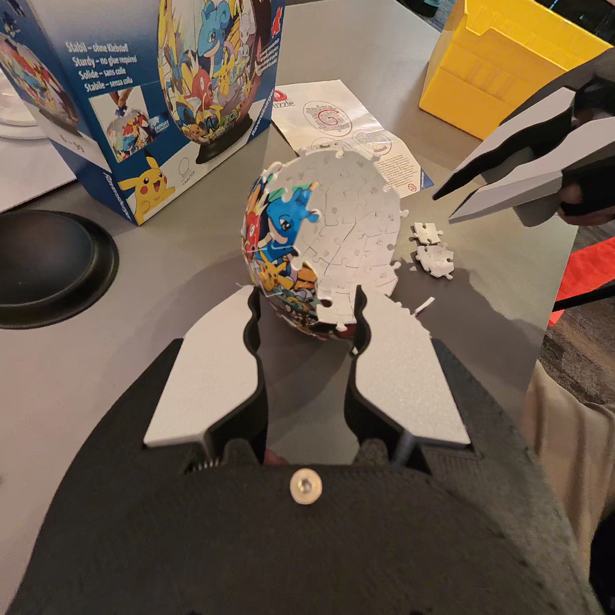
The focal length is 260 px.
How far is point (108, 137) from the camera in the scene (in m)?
0.146

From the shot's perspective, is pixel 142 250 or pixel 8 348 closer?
pixel 8 348

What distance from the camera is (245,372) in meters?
0.077

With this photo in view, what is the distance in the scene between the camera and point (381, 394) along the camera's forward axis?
0.071 m

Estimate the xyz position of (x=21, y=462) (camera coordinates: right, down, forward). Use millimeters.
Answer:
(-152, 82, 137)

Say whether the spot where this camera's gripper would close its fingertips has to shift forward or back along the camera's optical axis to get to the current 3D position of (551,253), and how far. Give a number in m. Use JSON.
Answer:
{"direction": "forward", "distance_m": 0.187}

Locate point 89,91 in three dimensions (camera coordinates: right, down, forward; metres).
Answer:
(-0.107, -0.106, 0.126)

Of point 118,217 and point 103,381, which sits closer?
point 103,381

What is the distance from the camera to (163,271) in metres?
0.197

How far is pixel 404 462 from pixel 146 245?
22.1 centimetres

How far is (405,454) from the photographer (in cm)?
6.2

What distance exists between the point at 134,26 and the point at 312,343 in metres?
0.204

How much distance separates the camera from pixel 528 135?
19.0 cm

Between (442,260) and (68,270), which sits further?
(442,260)

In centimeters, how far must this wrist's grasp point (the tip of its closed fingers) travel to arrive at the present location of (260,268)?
3.0

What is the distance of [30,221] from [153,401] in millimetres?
198

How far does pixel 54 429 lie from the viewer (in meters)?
0.145

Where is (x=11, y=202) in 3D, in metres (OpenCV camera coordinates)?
(-0.212, -0.075, 0.185)

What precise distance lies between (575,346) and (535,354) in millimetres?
1528

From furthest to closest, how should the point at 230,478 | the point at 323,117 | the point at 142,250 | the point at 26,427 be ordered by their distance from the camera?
1. the point at 323,117
2. the point at 142,250
3. the point at 26,427
4. the point at 230,478

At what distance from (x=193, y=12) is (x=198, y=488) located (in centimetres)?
23.2

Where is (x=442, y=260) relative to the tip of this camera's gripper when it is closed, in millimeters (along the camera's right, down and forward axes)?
(142, -40, 130)

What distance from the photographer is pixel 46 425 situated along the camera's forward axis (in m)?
0.145

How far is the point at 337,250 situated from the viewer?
202 millimetres

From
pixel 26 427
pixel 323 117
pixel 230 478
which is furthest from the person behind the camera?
pixel 323 117

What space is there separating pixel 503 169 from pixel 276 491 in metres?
0.276

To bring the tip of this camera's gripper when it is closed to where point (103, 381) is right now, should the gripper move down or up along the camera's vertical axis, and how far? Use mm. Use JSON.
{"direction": "down", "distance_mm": 56}
